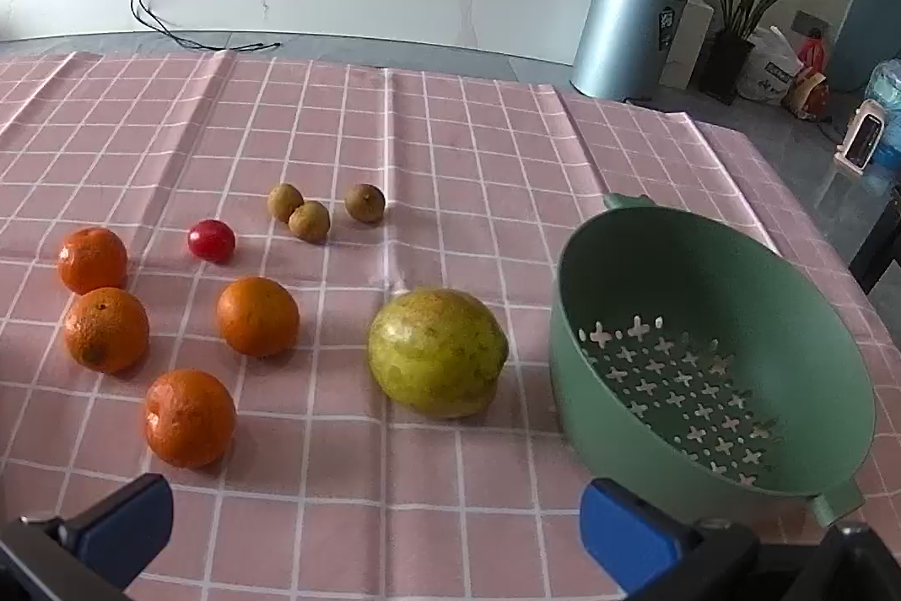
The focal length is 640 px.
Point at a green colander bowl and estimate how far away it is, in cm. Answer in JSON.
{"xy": [641, 270], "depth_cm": 37.2}
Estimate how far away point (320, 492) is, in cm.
29.8
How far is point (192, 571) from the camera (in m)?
0.263
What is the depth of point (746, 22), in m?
1.650
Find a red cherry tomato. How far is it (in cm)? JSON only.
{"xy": [209, 239], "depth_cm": 38.4}
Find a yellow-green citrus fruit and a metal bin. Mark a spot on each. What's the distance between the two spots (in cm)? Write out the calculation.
Yellow-green citrus fruit: pixel (436, 351), depth ≈ 29.5 cm
Metal bin: pixel (629, 24), depth ≈ 141.1 cm
Offset in the image plane ≈ 101.7 cm
Depth offset = 141.1 - 29.5 = 111.6 cm
Total distance = √(offset in the image plane² + depth offset²) = √(101.7² + 111.6²) = 151.0 cm
